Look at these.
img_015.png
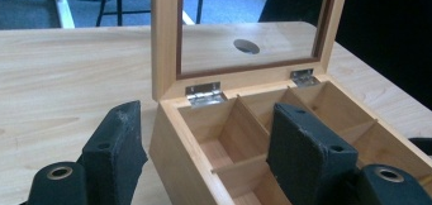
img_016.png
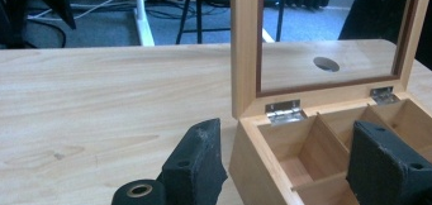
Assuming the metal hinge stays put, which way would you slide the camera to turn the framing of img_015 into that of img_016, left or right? left
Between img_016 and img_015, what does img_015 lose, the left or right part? left
